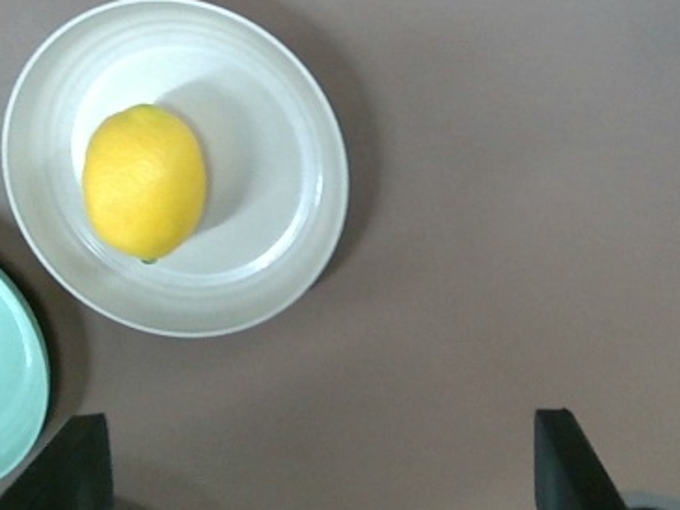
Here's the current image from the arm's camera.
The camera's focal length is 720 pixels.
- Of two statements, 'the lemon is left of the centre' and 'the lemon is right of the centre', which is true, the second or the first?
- the first
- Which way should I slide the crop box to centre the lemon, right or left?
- left
